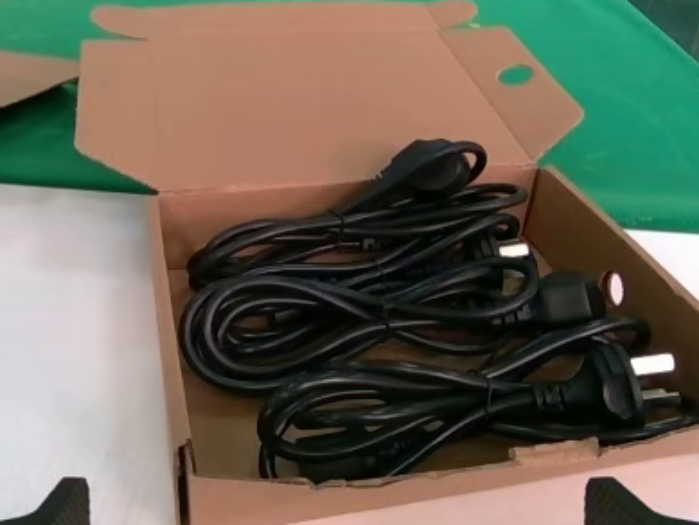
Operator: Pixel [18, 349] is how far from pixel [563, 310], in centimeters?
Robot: Somewhere around 26.8cm.
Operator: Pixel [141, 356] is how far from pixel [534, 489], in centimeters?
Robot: Somewhere around 19.4cm.
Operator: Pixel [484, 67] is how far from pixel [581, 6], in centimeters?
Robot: Somewhere around 37.7cm.
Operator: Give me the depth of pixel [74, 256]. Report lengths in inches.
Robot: That's 16.3in.
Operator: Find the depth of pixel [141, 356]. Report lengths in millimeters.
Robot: It's about 353mm away.
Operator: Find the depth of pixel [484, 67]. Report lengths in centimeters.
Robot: Approximately 50.8cm.
